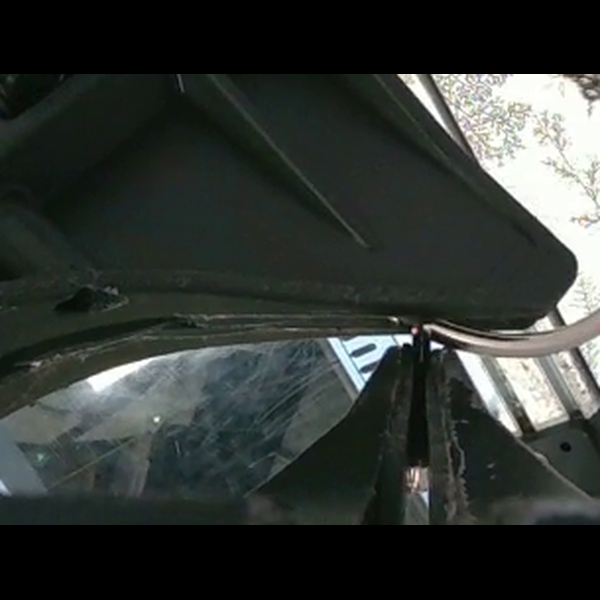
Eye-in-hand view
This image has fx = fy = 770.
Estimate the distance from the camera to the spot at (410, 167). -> ~13.5 cm
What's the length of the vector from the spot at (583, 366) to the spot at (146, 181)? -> ~33.1 cm
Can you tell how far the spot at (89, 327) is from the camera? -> ~12.8 cm
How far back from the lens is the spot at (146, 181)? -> ~13.2 cm
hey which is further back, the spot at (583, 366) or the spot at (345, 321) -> The spot at (583, 366)
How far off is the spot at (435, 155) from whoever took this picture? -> ~13.5 cm
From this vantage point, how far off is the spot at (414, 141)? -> ~13.6 cm
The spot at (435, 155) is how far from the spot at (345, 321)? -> ~3.4 cm
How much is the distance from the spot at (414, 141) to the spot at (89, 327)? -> ~6.3 cm
